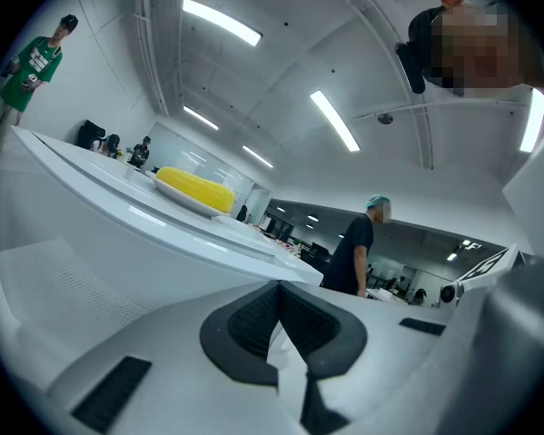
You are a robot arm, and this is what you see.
- Please determine how far apart the corn cob located at 196,186 and the point at 214,136 are. Give it in m.
- About 5.48m, straight-line.
- the point at 237,111 vs the corn cob located at 196,186, which is further away
- the point at 237,111
- Please report the distance between the lens and the point at 174,113. Give it in m.
- I'd estimate 3.61m.
- Give me the range from the camera to the point at 214,136. Give it in m.
- 4.41m, roughly.
- I'd like the distance from the camera to the point at 359,172. Give it in m.
- Somewhere near 3.13m.
